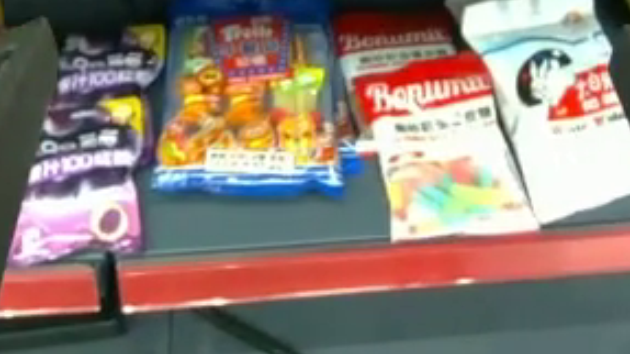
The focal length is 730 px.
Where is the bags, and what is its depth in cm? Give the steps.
Location: (240, 91)
Edge pixels: (163, 93), (334, 93)
Size in pixels = 334 - 163 = 171 px
Physical size ≈ 15.6 cm
Depth = focal length · physical size / size in pixels = 730 · 15.6 / 171 = 66.6 cm
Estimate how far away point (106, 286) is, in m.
0.60
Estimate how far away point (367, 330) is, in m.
0.95
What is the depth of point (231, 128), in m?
0.64
